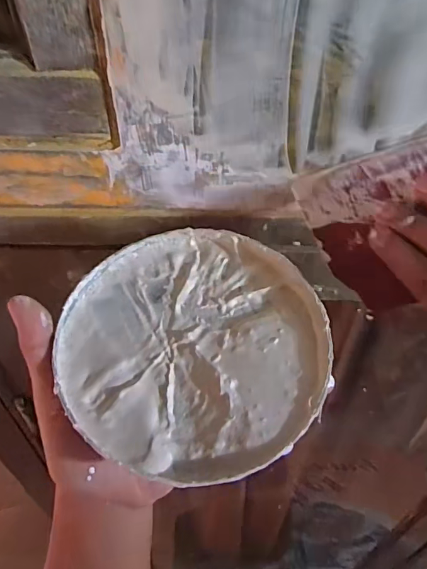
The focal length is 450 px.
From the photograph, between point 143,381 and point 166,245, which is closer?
point 143,381

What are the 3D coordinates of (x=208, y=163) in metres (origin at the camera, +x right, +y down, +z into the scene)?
(-0.003, -0.083, 0.309)

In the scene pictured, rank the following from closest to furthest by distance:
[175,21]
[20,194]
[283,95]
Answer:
[175,21], [283,95], [20,194]

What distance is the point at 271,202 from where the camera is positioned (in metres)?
0.332

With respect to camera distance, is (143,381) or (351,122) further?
(351,122)

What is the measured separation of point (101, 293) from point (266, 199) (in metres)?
0.139

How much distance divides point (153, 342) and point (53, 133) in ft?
0.515

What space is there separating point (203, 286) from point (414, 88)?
0.574ft

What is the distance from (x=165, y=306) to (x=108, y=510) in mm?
124

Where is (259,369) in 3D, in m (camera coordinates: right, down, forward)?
(0.025, 0.046, 0.245)

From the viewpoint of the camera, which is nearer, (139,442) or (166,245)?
(139,442)

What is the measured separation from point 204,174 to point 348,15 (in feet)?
0.419

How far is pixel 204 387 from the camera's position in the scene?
24.1 cm

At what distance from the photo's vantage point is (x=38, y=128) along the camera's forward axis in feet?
0.968

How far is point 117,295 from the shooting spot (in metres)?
0.277

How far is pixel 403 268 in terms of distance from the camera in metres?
0.259

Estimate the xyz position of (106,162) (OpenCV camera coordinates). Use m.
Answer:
(-0.074, -0.085, 0.309)

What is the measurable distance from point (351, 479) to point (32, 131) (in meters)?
2.047

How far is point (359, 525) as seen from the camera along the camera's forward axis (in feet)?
6.228

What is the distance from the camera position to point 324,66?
261 millimetres

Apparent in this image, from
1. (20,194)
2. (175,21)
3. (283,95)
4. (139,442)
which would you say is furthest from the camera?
(20,194)

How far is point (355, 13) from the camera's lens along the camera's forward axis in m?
0.242

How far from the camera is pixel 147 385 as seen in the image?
0.243 meters
